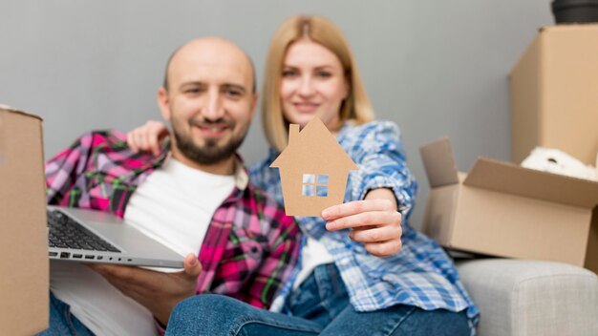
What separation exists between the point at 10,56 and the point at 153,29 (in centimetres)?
41

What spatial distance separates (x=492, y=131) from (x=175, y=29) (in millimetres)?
1012

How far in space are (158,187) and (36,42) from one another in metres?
0.71

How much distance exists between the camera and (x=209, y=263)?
1329 mm

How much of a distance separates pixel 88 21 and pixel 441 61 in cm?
107

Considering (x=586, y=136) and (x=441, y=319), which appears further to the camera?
(x=586, y=136)

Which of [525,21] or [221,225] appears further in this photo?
[525,21]

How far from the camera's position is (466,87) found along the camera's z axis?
191cm

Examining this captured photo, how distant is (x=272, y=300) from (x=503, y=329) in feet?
1.64

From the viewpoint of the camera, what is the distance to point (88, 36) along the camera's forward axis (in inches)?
72.1

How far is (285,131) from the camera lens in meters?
1.60

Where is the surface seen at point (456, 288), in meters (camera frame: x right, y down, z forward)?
(0.32, 0.24, 1.25)

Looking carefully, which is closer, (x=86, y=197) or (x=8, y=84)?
(x=86, y=197)

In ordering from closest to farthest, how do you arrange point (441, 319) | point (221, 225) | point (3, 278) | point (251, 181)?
point (3, 278), point (441, 319), point (221, 225), point (251, 181)

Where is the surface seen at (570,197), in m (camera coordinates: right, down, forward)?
(0.57, 0.06, 1.30)

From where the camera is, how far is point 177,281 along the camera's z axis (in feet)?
3.95

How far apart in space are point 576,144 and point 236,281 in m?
0.85

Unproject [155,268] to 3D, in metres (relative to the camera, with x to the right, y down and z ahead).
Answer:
(-0.29, 0.20, 1.24)

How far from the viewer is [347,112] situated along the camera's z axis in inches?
64.3

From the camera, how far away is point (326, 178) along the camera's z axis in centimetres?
135

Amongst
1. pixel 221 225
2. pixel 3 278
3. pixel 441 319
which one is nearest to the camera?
pixel 3 278

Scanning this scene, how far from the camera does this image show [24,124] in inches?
29.2

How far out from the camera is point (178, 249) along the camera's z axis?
4.34 feet
